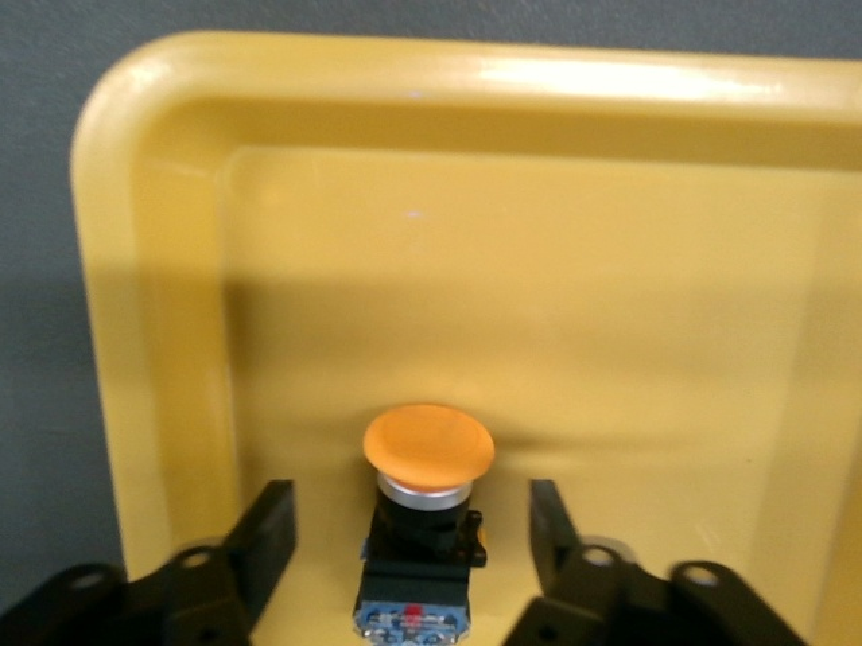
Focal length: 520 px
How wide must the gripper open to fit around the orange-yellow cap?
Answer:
around 3.8 centimetres
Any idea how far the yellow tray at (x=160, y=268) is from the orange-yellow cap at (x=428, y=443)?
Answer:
around 8.8 centimetres
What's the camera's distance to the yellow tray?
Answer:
around 13.8 centimetres
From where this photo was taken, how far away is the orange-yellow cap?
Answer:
around 15.3 centimetres
